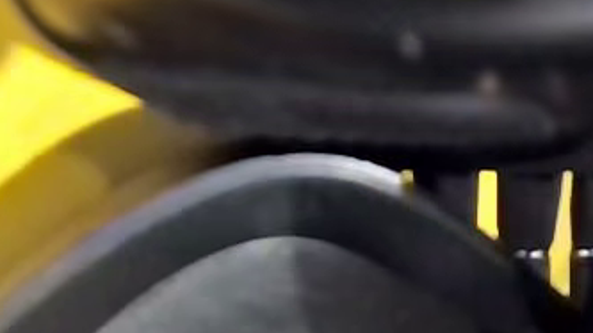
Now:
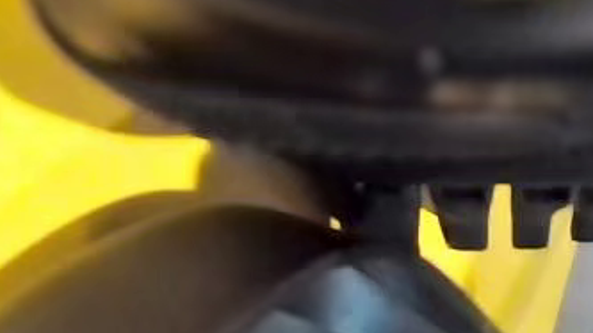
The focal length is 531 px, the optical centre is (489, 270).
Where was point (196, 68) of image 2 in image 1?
on the gripper
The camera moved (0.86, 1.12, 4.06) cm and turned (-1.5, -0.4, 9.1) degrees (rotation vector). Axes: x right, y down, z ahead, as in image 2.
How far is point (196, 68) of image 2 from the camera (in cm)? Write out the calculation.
In image 1: it moves with the camera, so can't triangulate
Depth: about 4.7 cm
